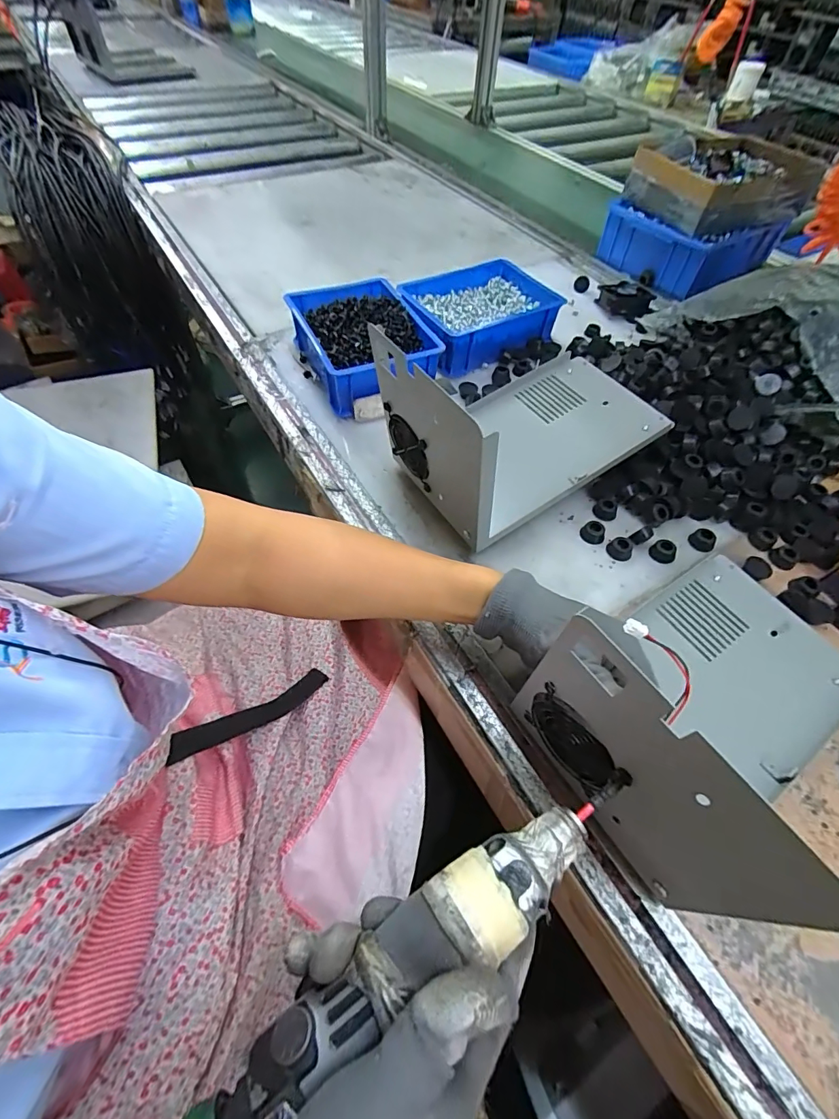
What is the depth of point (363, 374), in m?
0.559
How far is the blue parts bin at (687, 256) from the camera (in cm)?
79.5
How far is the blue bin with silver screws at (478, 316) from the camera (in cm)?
65.3
